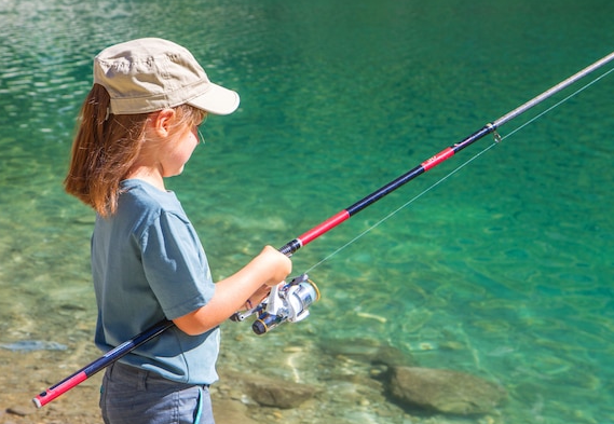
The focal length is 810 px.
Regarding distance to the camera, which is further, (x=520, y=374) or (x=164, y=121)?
(x=520, y=374)

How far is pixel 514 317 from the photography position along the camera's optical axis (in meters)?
5.21

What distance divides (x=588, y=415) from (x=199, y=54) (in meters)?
11.5

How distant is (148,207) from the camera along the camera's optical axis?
5.69ft

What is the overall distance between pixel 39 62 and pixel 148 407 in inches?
504

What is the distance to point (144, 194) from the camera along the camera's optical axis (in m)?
1.76

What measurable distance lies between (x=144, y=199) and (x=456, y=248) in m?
4.84

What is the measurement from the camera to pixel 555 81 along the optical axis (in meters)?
11.4

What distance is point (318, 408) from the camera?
4.06 meters

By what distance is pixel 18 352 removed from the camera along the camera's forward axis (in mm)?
4344

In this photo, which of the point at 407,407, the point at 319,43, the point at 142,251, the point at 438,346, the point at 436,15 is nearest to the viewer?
the point at 142,251

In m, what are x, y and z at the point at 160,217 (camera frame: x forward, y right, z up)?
(1.73, -0.31, -0.01)

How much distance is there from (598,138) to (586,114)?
105cm

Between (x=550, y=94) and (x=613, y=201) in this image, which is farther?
(x=613, y=201)

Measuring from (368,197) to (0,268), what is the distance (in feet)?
12.3

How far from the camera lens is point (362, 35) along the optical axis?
16407 mm

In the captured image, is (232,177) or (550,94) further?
(232,177)

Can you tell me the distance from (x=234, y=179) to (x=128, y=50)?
19.9 ft

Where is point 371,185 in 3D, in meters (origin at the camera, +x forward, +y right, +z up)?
(7.75, 0.62, 0.26)

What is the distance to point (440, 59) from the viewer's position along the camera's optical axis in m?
13.4

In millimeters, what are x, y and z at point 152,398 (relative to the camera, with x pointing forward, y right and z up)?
(1875, -360, -435)

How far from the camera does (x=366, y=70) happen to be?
41.7 ft

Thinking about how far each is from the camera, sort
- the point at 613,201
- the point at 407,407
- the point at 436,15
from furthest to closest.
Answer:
the point at 436,15 → the point at 613,201 → the point at 407,407
